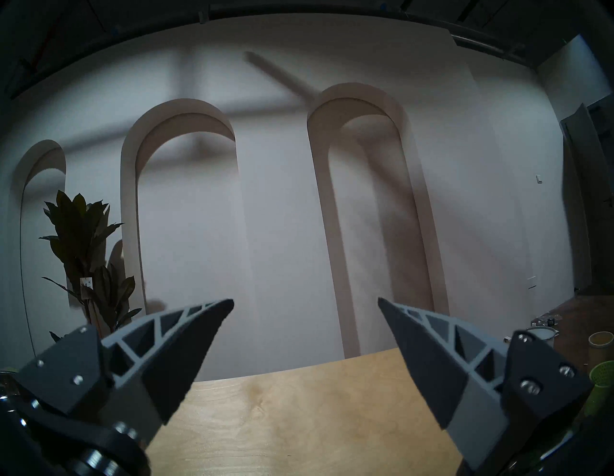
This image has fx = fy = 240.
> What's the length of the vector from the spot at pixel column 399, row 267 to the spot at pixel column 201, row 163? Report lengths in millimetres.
1668
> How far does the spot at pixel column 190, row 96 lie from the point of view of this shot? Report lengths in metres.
1.529
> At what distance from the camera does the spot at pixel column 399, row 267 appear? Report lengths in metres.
1.729
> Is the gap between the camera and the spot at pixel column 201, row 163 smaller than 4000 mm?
yes
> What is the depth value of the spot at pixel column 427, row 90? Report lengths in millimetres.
1763
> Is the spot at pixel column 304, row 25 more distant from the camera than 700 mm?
yes
